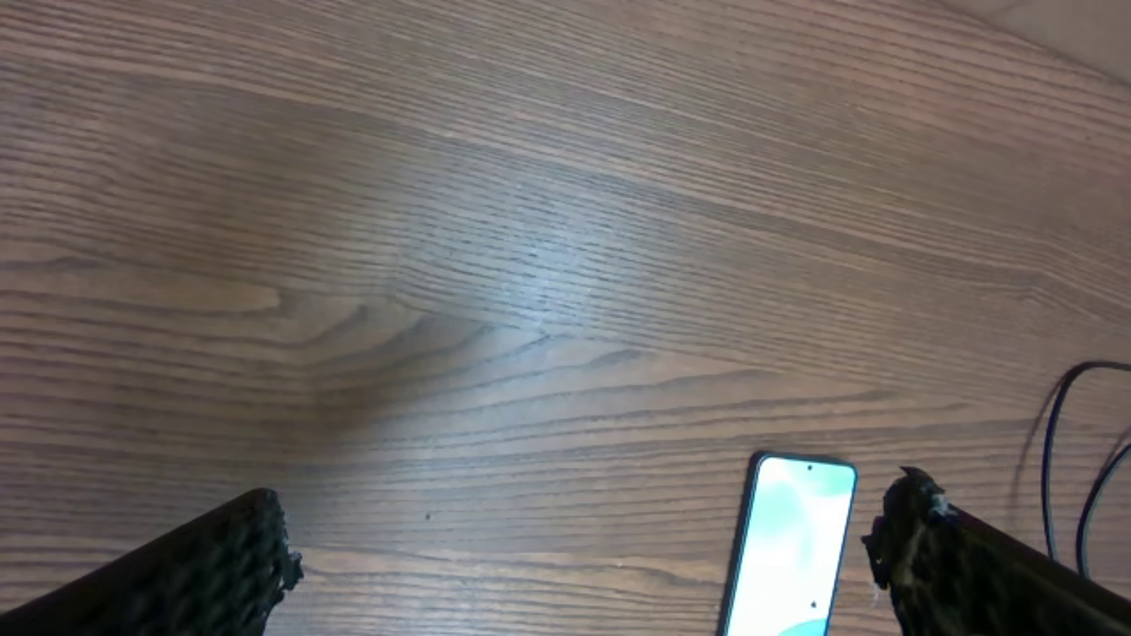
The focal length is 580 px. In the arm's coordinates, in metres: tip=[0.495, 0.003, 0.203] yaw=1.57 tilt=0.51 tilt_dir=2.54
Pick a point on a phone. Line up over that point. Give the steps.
Phone: pixel (799, 493)
Where the gripper would land: (441, 368)
Gap right in the picture ≈ 0.217 m
Gap up in the picture ≈ -0.082 m
Picture right, in the arm's axes = (cos(yaw), sin(yaw)) = (cos(1.57), sin(1.57)) = (0.001, 1.000)
Picture up, in the arm's axes = (-sin(yaw), cos(yaw)) = (-1.000, 0.001)
Move = gap right × picture right + gap up × picture up = 0.217 × (0.001, 1.000) + (-0.082) × (-1.000, 0.001) = (0.082, 0.217) m
Target = tip + move = (0.495, 0.003) + (0.082, 0.217) = (0.577, 0.220) m
Length of the move = √(0.082² + 0.217²) = 0.232 m
Lined up before moving (within 0.02 m)? 0.232 ≥ 0.02, so no
